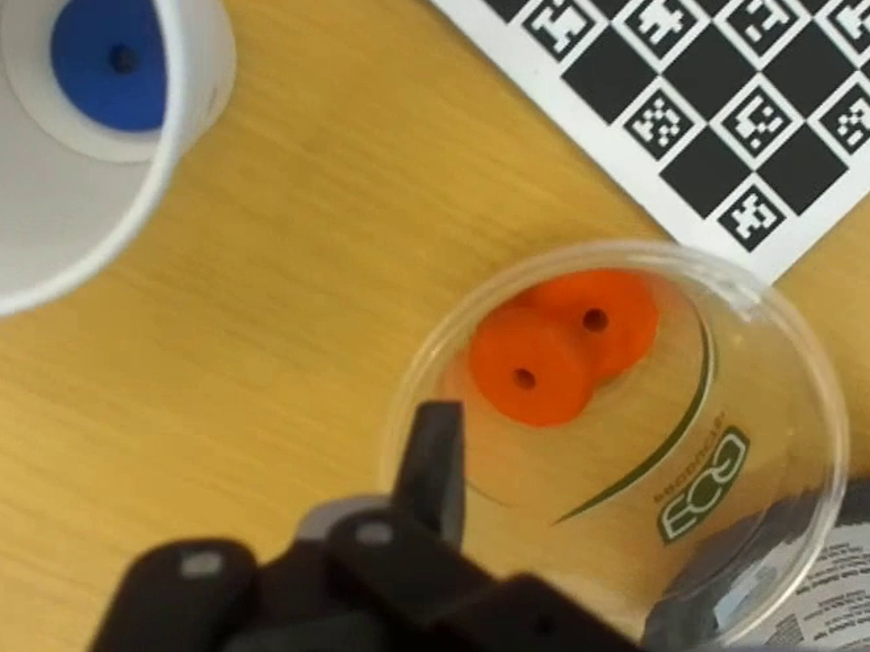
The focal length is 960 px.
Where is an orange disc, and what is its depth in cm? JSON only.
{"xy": [531, 362], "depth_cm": 27.4}
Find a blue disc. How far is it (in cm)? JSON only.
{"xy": [104, 40], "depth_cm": 24.9}
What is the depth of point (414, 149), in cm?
27.9
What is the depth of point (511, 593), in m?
0.096
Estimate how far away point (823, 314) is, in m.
0.306
